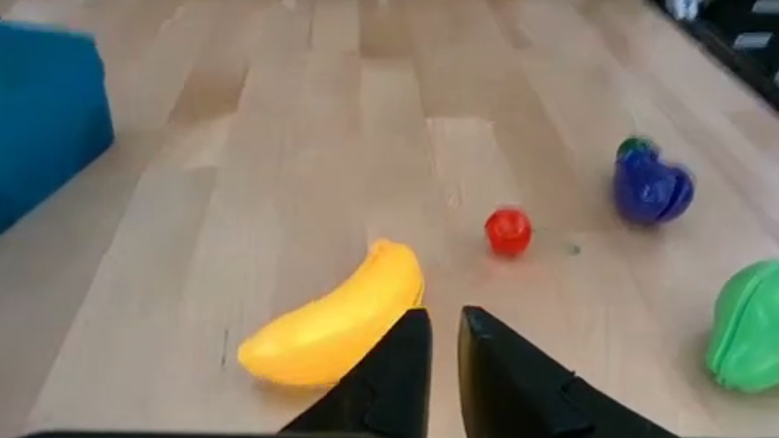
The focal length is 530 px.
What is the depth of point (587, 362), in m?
0.24
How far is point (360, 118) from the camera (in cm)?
39.1
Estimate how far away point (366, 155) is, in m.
0.36
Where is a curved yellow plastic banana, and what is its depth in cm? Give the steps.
Location: (311, 346)
Edge pixels: (267, 379), (418, 263)
Size in pixels = √((418 − 267)² + (379 − 263)²) = 190 px
Real size ≈ 8.3 cm
Depth = focal length × real size / size in pixels = 530 × 8.3 / 190 = 23.2 cm
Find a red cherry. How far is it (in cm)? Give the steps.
Location: (509, 228)
Edge pixels: (508, 209), (508, 256)
Size in pixels = 256 − 209 = 47 px
Real size ≈ 2.5 cm
Depth = focal length × real size / size in pixels = 530 × 2.5 / 47 = 28.2 cm
